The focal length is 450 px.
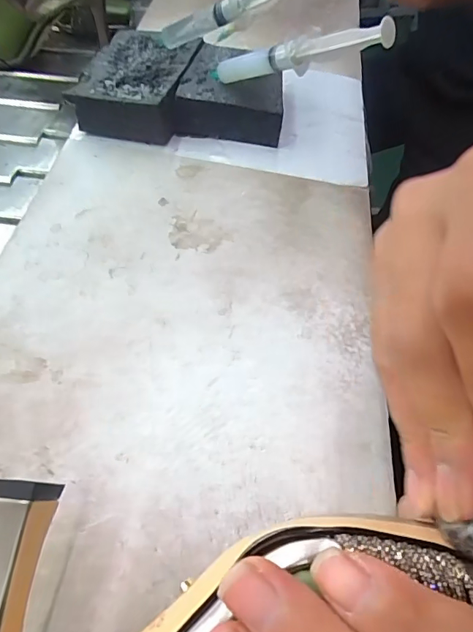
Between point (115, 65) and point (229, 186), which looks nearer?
point (229, 186)

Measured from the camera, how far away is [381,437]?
235mm

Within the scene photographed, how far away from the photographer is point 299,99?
0.410m

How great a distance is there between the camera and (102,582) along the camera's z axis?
0.197 metres

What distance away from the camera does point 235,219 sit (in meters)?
0.320

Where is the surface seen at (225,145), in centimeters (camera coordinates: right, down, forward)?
(-0.9, -14.2, 37.2)

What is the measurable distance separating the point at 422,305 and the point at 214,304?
0.161m

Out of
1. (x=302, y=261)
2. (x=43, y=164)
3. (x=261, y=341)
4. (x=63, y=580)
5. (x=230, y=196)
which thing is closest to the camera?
(x=63, y=580)

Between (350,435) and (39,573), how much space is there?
0.158m

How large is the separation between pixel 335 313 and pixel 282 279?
0.041 meters

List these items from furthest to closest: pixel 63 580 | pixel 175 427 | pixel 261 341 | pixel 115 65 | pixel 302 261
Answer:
pixel 115 65 > pixel 302 261 > pixel 261 341 > pixel 175 427 > pixel 63 580

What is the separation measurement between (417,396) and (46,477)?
179 mm

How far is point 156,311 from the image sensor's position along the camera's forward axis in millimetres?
274

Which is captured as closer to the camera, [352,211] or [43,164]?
[352,211]

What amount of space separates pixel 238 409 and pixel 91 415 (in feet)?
0.253

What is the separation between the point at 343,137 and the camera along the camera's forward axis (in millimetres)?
384

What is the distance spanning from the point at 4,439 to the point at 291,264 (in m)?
0.195

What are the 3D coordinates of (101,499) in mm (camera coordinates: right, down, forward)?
(-64, 87, 216)

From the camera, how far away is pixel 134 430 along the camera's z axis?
0.233 metres

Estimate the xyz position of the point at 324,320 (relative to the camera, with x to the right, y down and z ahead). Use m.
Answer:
(0.054, 0.003, 0.274)

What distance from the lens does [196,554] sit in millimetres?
206

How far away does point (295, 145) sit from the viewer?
381 mm

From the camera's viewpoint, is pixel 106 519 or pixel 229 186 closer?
pixel 106 519
